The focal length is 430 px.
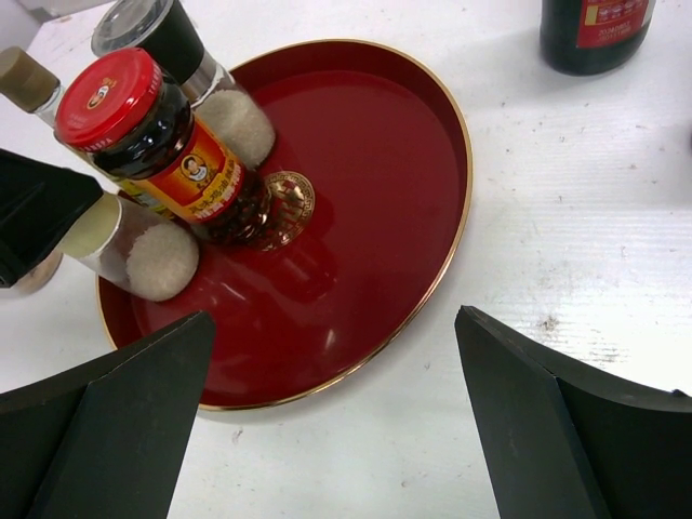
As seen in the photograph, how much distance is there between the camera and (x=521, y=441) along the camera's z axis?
93mm

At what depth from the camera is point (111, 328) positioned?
1.015ft

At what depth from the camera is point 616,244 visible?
0.24m

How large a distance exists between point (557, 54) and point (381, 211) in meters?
0.16

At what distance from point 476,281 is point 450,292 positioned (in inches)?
0.66

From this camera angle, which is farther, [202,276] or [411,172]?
[202,276]

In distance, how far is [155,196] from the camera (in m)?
0.26

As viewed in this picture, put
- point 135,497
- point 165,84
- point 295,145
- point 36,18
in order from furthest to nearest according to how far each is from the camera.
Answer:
point 36,18 > point 295,145 > point 165,84 > point 135,497

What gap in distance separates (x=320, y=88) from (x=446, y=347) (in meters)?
0.25

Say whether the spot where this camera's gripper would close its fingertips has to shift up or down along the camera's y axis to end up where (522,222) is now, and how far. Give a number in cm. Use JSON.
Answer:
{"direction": "up", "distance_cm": 4.5}

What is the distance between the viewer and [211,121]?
30.7 cm

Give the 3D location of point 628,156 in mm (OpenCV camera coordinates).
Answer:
(170, -65, 254)

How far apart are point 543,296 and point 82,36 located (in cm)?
68.5

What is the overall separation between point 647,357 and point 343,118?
0.853 feet

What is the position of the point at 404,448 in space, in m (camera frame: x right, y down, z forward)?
(0.031, 0.102, 0.233)

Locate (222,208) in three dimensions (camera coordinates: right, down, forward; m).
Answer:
(-0.084, -0.037, 0.284)

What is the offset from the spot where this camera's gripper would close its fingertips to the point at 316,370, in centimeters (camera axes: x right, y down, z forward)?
(-1.4, 4.7, 11.3)

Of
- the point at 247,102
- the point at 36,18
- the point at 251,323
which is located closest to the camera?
the point at 251,323

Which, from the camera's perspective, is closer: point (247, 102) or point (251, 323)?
point (251, 323)

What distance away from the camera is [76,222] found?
0.817 ft

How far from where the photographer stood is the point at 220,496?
0.26 m

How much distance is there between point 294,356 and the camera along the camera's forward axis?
0.894ft

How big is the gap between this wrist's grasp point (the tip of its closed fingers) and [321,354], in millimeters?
123

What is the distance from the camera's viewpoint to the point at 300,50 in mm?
365

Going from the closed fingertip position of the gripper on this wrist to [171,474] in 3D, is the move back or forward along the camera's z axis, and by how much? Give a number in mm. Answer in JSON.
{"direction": "back", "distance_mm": 36}

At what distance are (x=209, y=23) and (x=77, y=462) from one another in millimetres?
524
